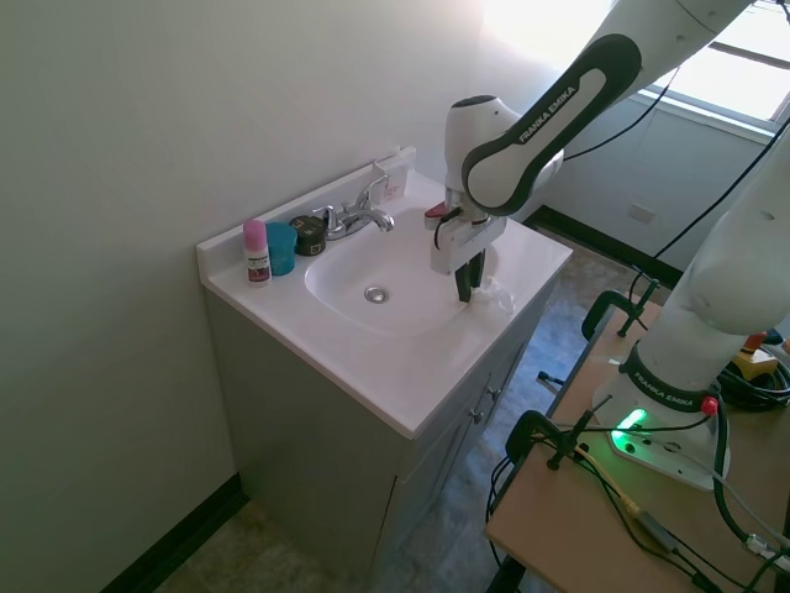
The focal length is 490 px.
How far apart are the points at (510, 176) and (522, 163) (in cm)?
2.1
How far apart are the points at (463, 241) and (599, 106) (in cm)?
30.3
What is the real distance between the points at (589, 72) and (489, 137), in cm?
19.4
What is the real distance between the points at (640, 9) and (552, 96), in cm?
11.7
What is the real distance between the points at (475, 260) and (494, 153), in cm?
28.7
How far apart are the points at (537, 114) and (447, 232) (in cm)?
23.4
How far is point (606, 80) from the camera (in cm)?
53.5
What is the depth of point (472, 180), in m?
0.652
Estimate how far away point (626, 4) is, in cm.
52.9
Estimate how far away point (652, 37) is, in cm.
51.7
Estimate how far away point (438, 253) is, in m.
0.781
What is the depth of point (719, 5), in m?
0.487
